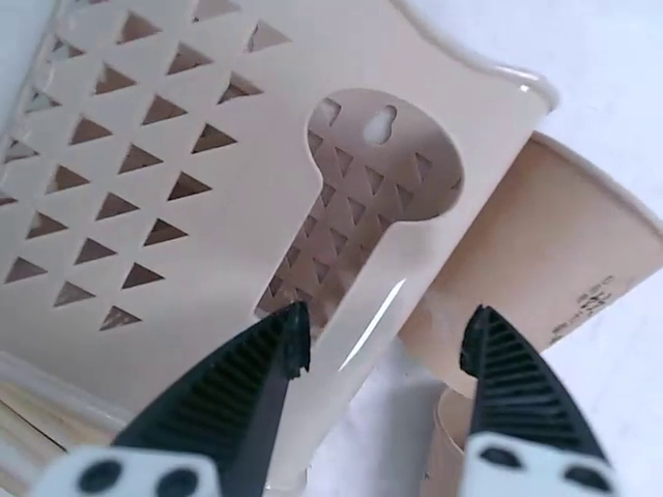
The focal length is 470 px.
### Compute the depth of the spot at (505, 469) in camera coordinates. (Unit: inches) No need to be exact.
about 3 in

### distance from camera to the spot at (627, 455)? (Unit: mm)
about 268 mm

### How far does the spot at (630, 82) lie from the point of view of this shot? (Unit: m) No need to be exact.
about 0.23 m

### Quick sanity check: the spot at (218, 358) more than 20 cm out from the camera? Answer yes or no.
no

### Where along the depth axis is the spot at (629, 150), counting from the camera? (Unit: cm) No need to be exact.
about 23 cm

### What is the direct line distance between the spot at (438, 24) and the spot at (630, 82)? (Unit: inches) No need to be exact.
about 4 in

